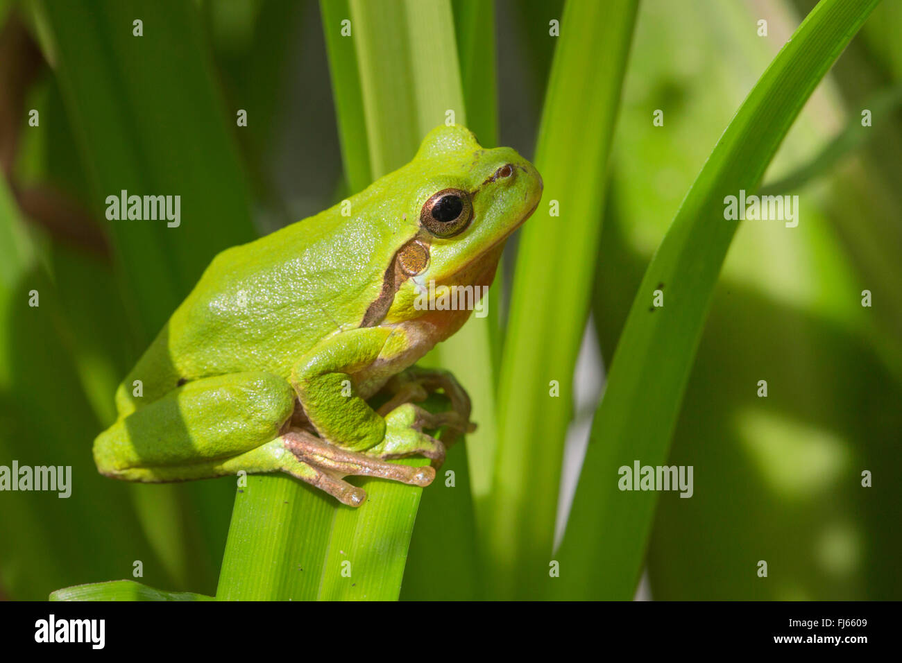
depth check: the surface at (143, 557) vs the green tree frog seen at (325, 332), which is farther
surface at (143, 557)
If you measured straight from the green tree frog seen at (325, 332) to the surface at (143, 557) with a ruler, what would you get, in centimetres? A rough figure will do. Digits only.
4
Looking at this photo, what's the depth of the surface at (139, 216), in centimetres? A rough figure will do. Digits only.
9
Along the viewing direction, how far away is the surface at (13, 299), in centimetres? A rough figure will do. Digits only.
10
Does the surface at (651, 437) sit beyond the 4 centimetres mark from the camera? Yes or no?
yes
